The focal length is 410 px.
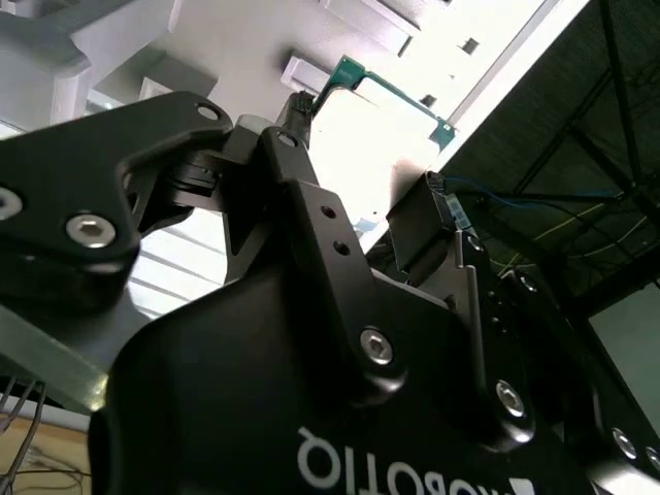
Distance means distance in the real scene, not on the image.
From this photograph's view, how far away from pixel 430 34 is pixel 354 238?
0.201 meters

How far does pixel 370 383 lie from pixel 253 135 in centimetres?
8.8

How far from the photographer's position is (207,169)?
0.109 metres

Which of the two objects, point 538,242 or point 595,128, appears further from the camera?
point 538,242

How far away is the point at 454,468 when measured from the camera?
0.069 metres

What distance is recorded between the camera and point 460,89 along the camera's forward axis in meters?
0.264

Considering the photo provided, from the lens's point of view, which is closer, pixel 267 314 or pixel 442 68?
pixel 267 314

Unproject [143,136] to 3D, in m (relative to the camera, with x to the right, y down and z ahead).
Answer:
(-0.039, -0.023, 0.087)

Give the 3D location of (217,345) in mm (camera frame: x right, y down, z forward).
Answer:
(-18, 16, 65)

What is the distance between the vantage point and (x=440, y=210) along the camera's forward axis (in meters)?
0.142

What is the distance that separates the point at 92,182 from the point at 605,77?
1.285 meters

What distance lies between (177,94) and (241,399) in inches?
3.26

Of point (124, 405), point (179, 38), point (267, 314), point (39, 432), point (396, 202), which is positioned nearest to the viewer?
point (124, 405)

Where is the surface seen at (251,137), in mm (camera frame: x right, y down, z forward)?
(-23, -33, 124)

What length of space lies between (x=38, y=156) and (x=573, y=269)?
1.715 meters

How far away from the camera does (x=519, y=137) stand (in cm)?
115.2

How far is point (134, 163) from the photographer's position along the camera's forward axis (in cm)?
8.1

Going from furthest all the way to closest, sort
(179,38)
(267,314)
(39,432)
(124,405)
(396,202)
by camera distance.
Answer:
(39,432), (179,38), (396,202), (267,314), (124,405)

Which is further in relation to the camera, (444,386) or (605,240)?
(605,240)

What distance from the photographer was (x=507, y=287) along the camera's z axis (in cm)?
11.7

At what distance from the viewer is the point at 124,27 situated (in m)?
0.169

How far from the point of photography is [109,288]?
6.4cm

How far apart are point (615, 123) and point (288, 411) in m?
1.374
